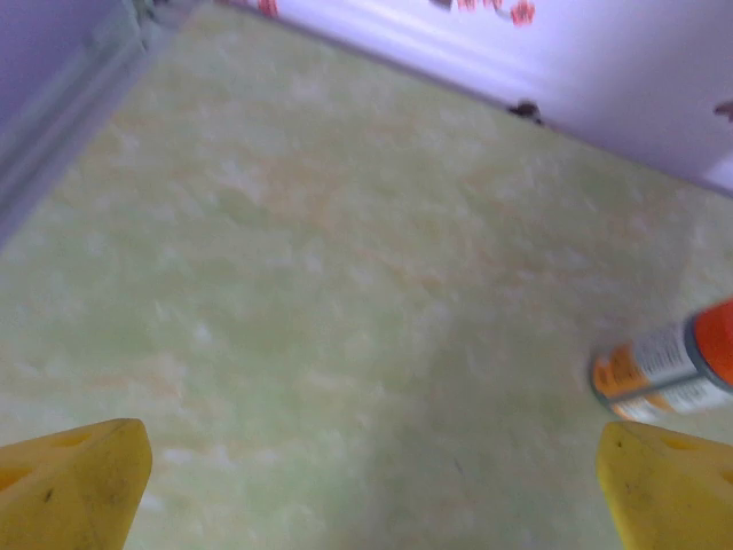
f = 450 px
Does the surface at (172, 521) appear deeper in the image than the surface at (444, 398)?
No
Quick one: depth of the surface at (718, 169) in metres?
0.476
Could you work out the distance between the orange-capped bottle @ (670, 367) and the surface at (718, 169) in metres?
0.331
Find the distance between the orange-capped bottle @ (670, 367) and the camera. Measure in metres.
0.267
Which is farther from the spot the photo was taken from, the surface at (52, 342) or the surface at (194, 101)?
surface at (194, 101)
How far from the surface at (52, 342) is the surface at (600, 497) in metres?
0.350
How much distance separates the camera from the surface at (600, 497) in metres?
0.289
